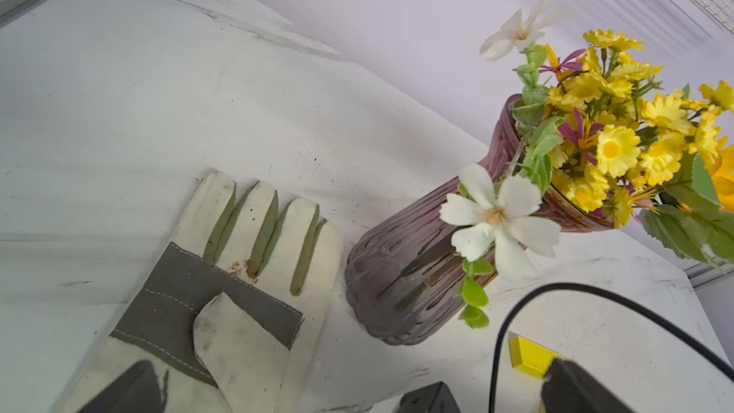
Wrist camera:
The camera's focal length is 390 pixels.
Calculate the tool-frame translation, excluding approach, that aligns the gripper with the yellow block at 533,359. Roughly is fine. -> Right by 191 mm; down by 288 mm.
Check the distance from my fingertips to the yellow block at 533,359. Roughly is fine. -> Roughly 415 mm.
